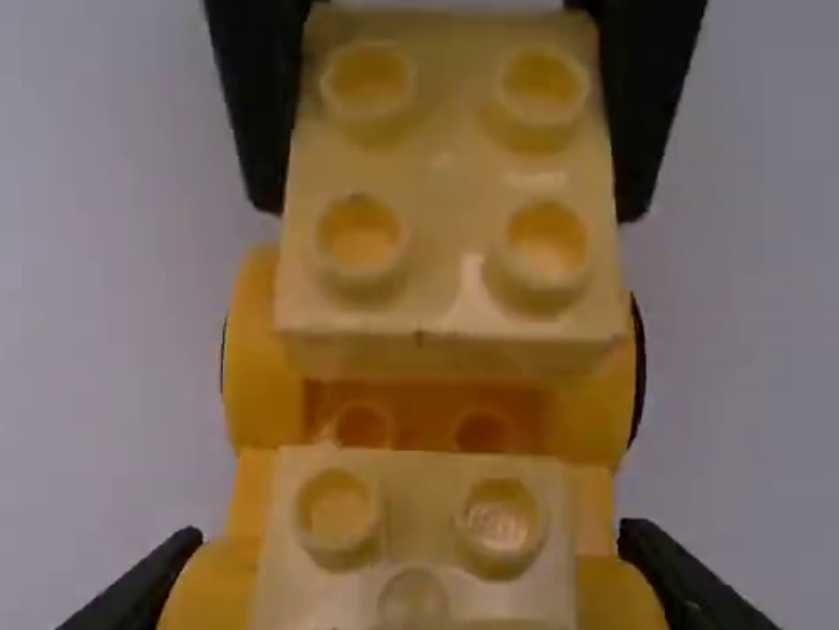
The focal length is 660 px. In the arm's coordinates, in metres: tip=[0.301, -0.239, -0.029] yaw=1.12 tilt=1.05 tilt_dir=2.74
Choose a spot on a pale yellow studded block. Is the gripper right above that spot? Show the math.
Pale yellow studded block: at (422, 501)
Going straight down, the gripper lands at: (414, 560)
Error right in the picture ≈ 0.004 m
Error up in the picture ≈ -0.004 m
Picture right, in the arm's axes = (cos(yaw), sin(yaw)) = (cos(1.12), sin(1.12)) = (0.436, 0.900)
Picture up, in the arm's axes = (-sin(yaw), cos(yaw)) = (-0.900, 0.436)
Move = error right × picture right + error up × picture up = 0.004 × (0.436, 0.900) + (-0.004) × (-0.900, 0.436) = (0.005, 0.002) m
Goal = tip + move = (0.301, -0.239) + (0.005, 0.002) = (0.306, -0.237) m
Length of the move = √(0.005² + 0.002²) = 0.005 m
Lined up (within 0.02 m)? 0.005 < 0.02, so yes
